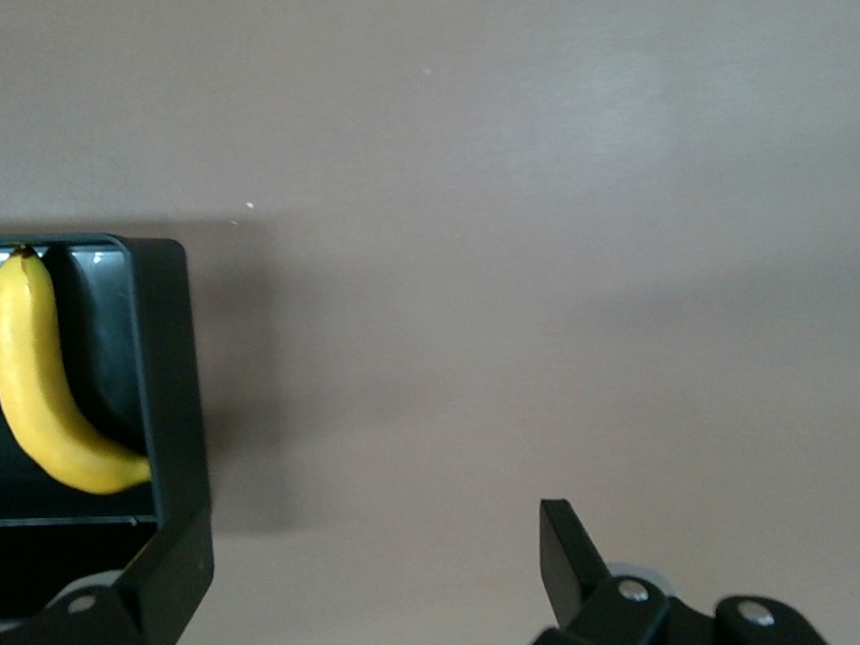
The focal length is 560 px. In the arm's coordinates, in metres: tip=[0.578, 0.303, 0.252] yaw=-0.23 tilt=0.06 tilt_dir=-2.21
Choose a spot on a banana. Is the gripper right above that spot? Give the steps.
Banana: pixel (52, 430)
Where the gripper would land: (403, 331)
Offset right in the picture ≈ -0.239 m
Offset up in the picture ≈ -0.056 m
Picture right, in the arm's axes = (cos(yaw), sin(yaw)) = (cos(-0.23), sin(-0.23)) = (0.974, -0.228)
Picture up, in the arm's axes = (-sin(yaw), cos(yaw)) = (0.228, 0.974)
Move = offset right × picture right + offset up × picture up = -0.239 × (0.974, -0.228) + (-0.056) × (0.228, 0.974) = (-0.246, 0.000) m
Goal = tip + move = (0.578, 0.303) + (-0.246, 0.000) = (0.332, 0.303) m
Length of the move = √((-0.246)² + 0.000²) = 0.246 m
Lined up (within 0.02 m)? 0.246 ≥ 0.02, so no
